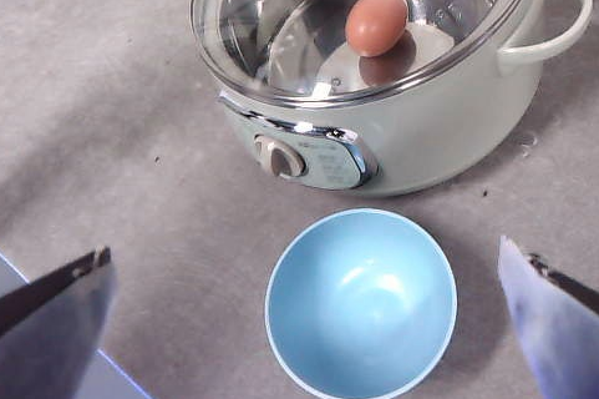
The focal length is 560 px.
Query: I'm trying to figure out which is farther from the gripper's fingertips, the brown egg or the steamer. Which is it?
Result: the brown egg
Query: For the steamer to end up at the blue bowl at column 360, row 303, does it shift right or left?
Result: left
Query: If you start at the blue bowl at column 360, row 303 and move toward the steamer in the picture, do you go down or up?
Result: up
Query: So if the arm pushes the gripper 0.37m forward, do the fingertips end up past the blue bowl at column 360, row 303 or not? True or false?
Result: true
